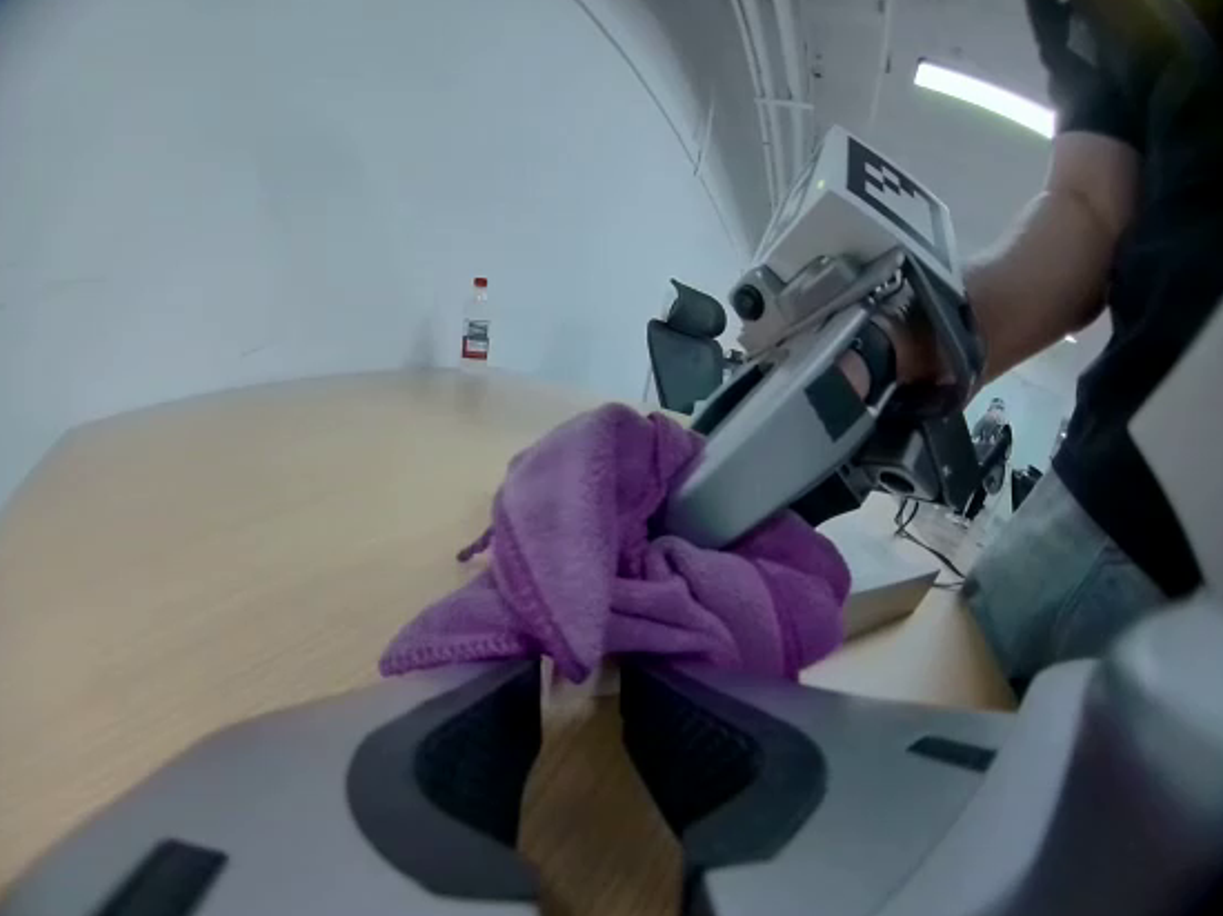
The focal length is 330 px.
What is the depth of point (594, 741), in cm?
10.3
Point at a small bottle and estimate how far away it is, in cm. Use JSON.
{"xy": [474, 314], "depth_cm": 75.6}
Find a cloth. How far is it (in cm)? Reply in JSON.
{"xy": [579, 583], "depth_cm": 6.9}
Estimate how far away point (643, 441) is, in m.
0.100
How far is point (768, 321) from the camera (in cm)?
13.8
